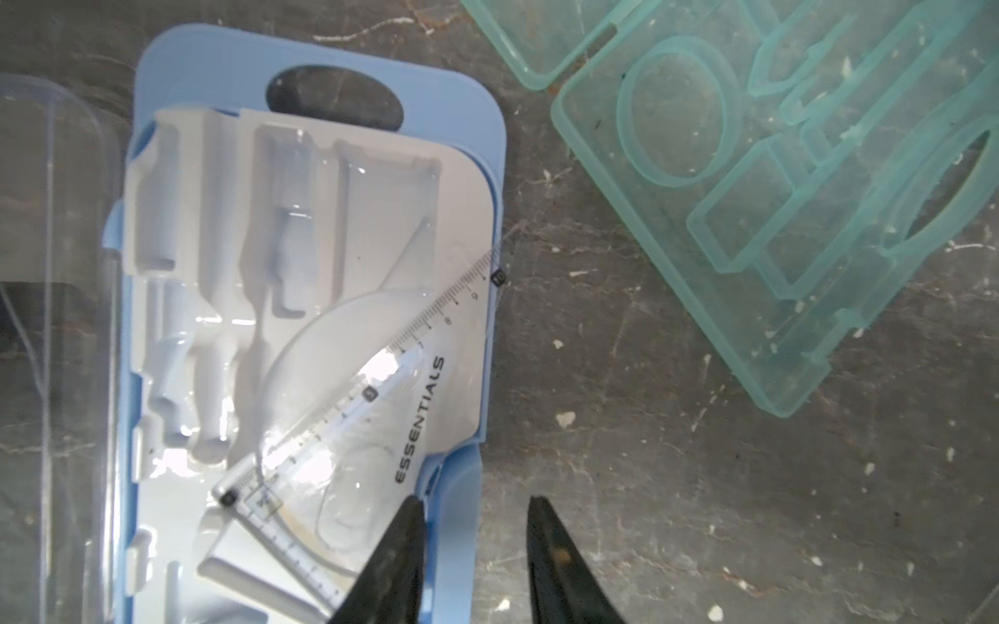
The ruler at pixel <244, 492> doesn't move. Which way, right or left, does the teal plastic case at pixel <768, 128> need to travel in the image to reach it?
Left.
Please state whether the ruler at pixel <244, 492> is down or up from the teal plastic case at pixel <768, 128> in the image frame.
Down.
